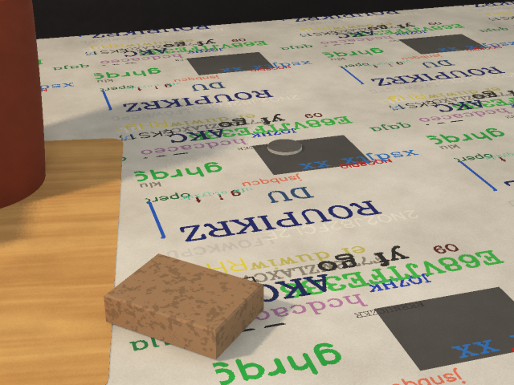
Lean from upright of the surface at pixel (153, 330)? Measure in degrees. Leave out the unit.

0

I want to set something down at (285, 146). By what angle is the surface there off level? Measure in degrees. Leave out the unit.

0

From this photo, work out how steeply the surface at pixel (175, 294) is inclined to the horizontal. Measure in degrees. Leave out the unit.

0

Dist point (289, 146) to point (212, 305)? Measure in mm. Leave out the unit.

200

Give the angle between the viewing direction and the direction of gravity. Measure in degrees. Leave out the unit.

64

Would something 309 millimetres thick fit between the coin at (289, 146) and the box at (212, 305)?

no

